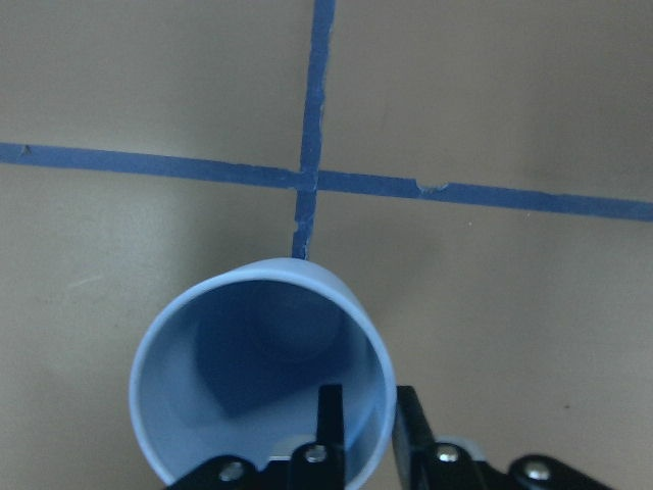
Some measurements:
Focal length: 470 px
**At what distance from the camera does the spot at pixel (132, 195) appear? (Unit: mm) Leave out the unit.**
234

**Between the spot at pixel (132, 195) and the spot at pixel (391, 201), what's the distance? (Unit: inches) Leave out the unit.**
5.1

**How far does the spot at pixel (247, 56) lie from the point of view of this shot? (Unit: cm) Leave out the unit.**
22.7

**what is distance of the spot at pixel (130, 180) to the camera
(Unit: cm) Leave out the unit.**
23.3

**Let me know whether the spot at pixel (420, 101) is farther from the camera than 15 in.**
Nope.

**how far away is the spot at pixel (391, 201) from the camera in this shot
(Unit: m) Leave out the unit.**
0.238

